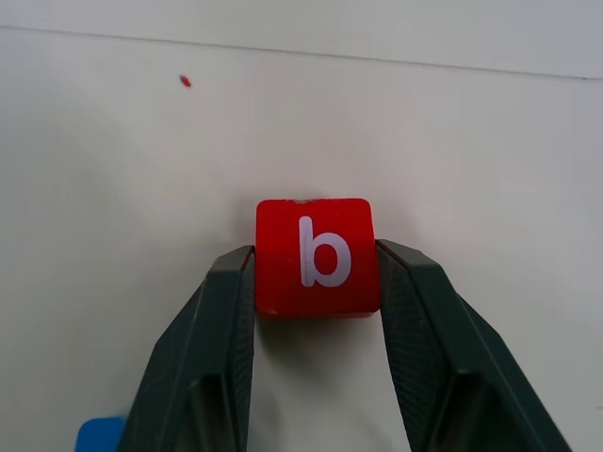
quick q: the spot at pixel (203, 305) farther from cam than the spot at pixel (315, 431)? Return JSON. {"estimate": false}
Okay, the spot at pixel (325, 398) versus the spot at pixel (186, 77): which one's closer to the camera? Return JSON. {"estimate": "spot at pixel (325, 398)"}
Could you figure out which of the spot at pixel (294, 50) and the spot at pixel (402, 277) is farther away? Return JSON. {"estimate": "spot at pixel (294, 50)"}
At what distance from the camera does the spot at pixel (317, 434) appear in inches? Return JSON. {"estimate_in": 3.6}
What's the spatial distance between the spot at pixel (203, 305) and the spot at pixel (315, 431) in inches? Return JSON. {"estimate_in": 1.9}
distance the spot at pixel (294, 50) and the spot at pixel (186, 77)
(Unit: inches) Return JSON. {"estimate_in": 1.7}
